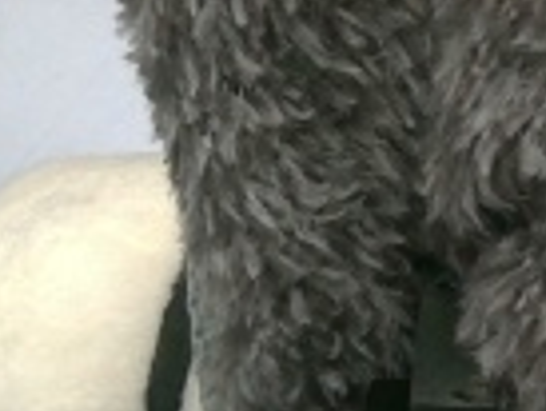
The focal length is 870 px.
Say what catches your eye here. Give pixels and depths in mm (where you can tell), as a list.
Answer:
- white plush toy panda [21,361]
- grey furry cloth [480,105]: 81 mm

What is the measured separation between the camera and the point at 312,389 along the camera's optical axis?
0.096 metres

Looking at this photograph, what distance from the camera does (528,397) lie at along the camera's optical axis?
72mm

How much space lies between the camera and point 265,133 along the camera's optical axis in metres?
0.093

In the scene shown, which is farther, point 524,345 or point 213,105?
point 213,105

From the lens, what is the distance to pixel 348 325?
0.095 m

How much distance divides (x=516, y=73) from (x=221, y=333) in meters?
0.044

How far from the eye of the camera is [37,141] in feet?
1.470

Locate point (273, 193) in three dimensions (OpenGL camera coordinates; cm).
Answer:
(0.0, 0.1, -9.4)

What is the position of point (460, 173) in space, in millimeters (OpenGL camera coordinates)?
(18, 3, -82)

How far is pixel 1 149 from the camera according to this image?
1.497 ft

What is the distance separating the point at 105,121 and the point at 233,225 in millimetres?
349

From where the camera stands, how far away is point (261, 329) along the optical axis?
97 millimetres

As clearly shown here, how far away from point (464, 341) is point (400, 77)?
0.092 ft

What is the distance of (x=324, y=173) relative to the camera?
9.3cm

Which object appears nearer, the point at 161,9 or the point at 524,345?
the point at 524,345
